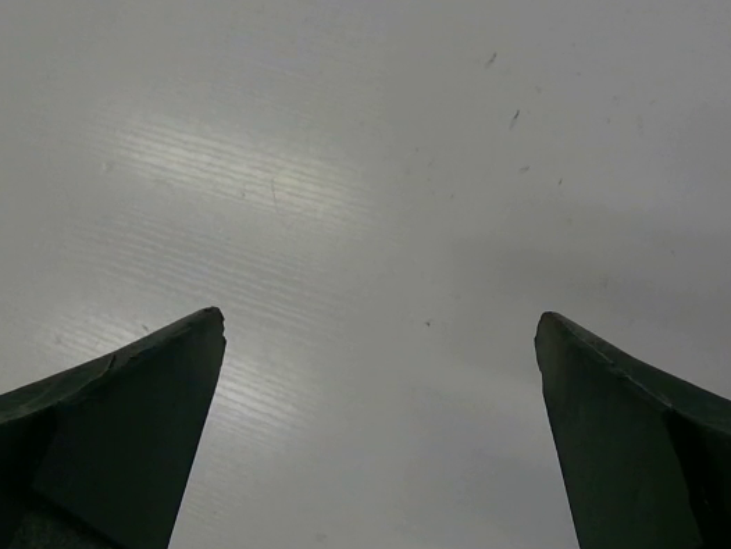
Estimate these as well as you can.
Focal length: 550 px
**Question:** depth from camera for point [17, 227]
Tell me briefly.
**Answer:** It's roughly 340 millimeters from the lens.

**Question:** Depth of point [231, 327] from the viewer? Tell me briefly.
**Answer:** Looks like 315 millimeters.

**Question:** Between point [17, 227] and point [532, 249], how far is it? Tell me briefly.
**Answer:** approx 306 millimeters

